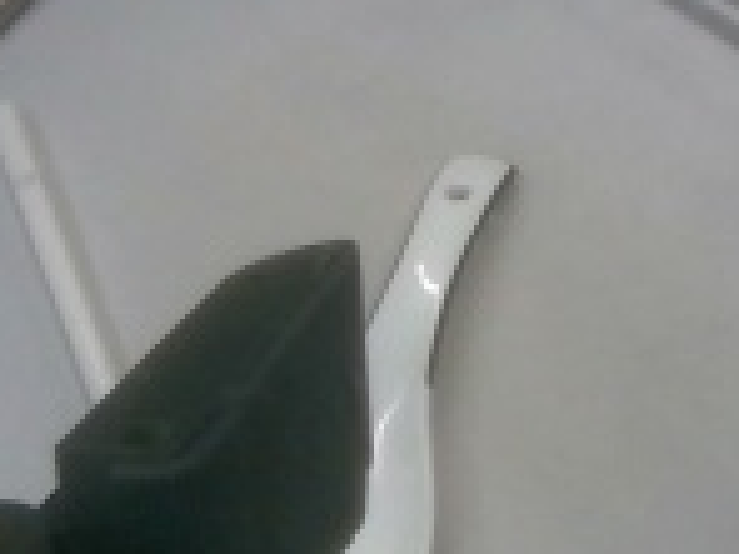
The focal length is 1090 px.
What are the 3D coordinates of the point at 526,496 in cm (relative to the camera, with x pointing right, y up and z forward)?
(3.1, -4.4, 21.5)

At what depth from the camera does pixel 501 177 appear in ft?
0.832

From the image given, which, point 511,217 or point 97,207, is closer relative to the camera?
point 511,217

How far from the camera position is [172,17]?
32.1 centimetres

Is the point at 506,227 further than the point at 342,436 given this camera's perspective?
Yes

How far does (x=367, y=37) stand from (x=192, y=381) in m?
0.234

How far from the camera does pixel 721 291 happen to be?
23.3cm

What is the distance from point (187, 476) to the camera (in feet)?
0.228

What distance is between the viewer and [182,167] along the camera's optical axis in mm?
286

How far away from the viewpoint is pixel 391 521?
205mm

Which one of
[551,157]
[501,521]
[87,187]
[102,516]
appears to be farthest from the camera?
[87,187]

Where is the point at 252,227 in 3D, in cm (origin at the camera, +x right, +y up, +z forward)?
(-2.6, 1.2, 27.1)

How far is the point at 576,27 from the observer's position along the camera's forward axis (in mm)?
290

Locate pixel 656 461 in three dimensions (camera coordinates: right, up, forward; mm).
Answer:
(58, -37, 213)

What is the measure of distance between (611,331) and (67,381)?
11.8 cm

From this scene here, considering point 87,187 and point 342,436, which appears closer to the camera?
point 342,436

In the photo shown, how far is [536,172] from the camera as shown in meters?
0.263

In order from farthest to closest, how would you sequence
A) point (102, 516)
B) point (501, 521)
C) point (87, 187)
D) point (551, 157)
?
point (87, 187) > point (551, 157) > point (501, 521) > point (102, 516)

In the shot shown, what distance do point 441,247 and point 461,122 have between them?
5.1 centimetres

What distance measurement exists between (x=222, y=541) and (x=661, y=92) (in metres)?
0.224

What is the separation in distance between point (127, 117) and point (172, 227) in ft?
0.135

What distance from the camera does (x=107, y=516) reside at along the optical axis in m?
0.070

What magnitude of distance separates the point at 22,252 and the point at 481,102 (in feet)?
0.377
